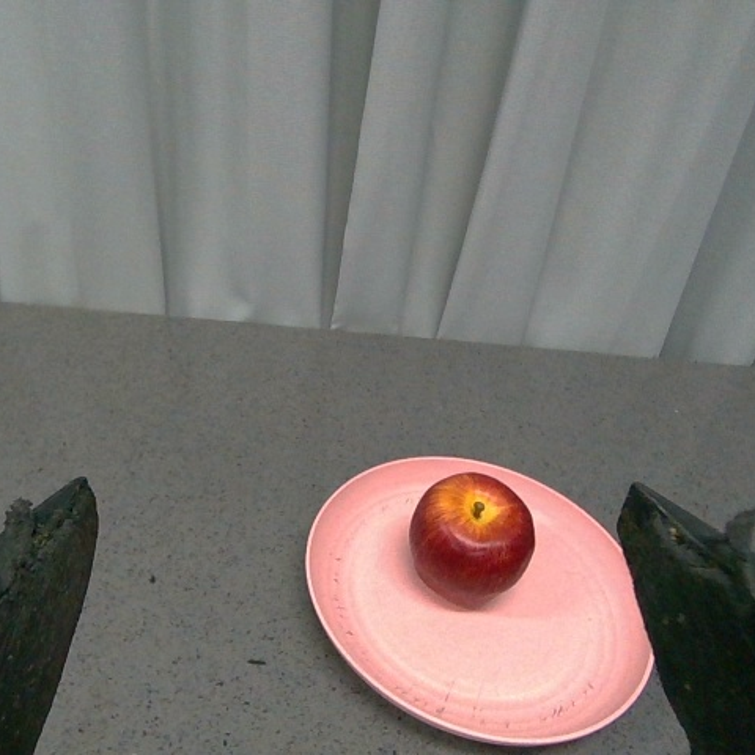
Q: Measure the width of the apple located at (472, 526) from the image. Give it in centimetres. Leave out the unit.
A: 7.7
